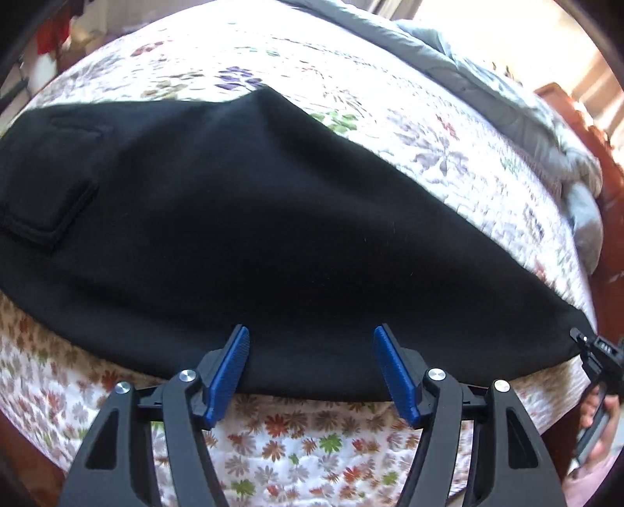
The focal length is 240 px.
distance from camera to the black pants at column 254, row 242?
The camera is 4.9 inches from the black pants at column 254, row 242.
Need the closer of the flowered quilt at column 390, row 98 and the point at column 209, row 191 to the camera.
The point at column 209, row 191 is in front.
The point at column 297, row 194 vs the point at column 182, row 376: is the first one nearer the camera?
Nope.
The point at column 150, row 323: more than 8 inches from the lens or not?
Nope.
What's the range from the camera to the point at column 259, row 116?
Close to 5.8 inches.
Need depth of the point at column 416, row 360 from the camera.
3.3 inches or so.
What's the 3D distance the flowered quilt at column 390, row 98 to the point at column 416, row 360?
16.0 inches
